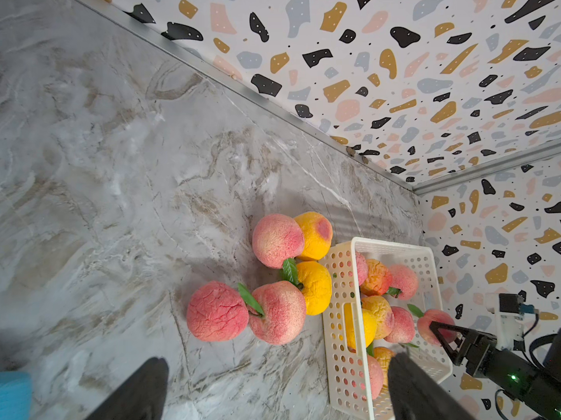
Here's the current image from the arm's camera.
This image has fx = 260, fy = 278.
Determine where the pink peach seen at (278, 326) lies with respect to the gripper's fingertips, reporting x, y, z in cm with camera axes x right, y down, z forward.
(0.1, 6.4, 20.5)
